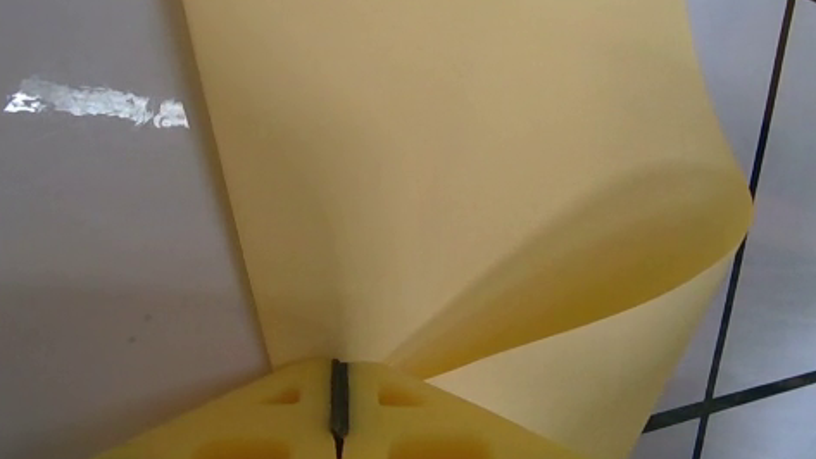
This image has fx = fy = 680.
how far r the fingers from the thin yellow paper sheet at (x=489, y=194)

Approx. 38 millimetres.

